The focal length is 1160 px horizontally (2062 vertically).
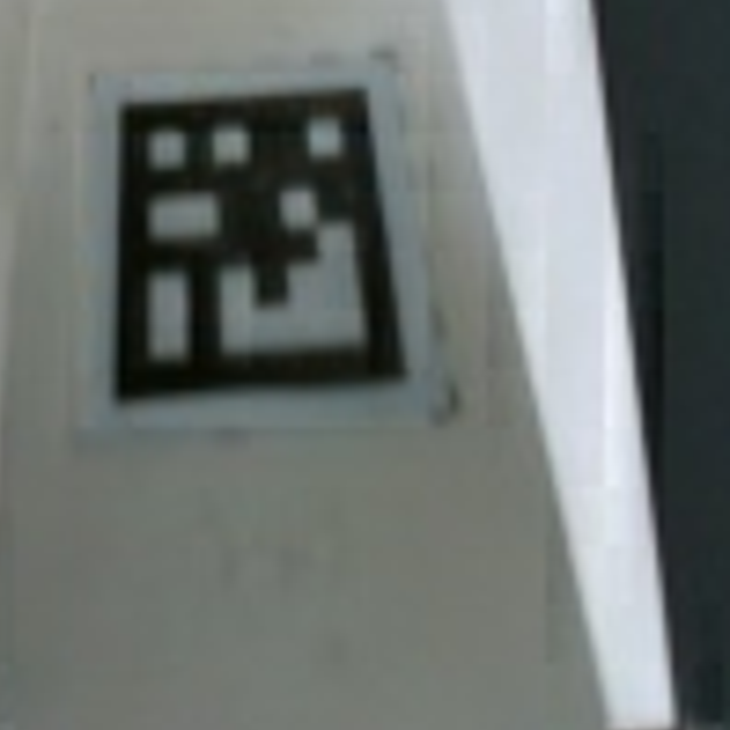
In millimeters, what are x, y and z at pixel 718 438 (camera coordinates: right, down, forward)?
(52, 6, 183)

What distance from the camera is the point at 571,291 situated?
0.135 metres

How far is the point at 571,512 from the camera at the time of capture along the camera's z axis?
14.3 centimetres

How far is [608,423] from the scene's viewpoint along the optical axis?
5.56 inches

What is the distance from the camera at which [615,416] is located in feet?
0.463

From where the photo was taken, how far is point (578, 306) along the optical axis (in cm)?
13.6

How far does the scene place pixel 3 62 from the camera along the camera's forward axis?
140 mm

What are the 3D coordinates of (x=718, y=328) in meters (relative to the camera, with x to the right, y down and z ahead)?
(0.050, -0.003, 0.177)

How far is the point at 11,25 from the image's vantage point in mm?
139

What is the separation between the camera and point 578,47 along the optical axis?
5.01 inches

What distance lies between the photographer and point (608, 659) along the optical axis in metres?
0.150
